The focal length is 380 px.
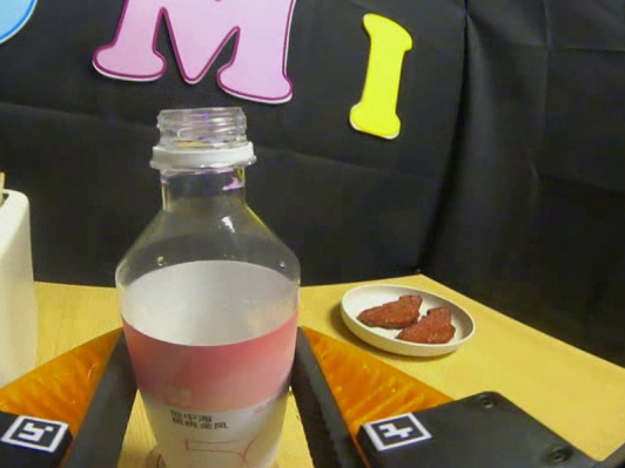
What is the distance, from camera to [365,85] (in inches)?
29.78

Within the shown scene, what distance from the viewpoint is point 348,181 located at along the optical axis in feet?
2.626

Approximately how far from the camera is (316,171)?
73.8 cm

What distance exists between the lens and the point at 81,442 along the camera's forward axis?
0.068 meters

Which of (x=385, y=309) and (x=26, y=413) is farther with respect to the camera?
(x=385, y=309)

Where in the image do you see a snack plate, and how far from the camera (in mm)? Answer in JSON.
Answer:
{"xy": [408, 319], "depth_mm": 523}

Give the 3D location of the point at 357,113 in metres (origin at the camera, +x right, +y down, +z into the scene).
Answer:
(0.102, -0.281, 0.763)

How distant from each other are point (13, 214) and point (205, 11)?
47.8 cm

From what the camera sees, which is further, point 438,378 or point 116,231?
point 116,231

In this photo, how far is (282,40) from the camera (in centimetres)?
60.1

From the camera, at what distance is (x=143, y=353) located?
10.8 cm

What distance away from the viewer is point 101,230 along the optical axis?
51.8 centimetres

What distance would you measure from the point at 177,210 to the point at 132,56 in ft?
1.635

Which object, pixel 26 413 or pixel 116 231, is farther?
pixel 116 231

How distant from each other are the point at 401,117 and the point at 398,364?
2.126 feet

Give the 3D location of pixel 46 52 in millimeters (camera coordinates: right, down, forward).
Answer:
(-355, -280, 375)

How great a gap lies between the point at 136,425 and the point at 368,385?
0.817 feet

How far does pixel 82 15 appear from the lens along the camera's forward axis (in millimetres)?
385
